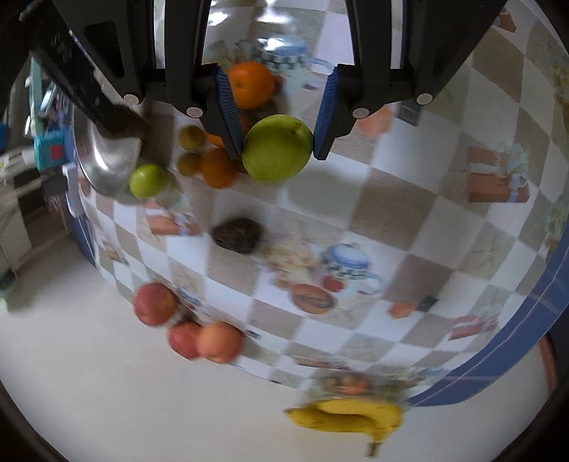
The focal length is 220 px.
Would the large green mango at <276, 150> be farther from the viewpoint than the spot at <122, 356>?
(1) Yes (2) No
2
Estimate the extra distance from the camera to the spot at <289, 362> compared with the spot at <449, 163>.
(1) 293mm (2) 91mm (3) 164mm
3
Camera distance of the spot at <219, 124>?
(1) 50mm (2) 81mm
2
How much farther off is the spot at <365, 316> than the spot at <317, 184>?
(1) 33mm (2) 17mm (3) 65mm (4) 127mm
1
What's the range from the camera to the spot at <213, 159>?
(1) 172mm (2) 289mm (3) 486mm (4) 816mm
1
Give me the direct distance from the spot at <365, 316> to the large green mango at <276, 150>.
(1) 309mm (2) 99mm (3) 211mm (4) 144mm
3
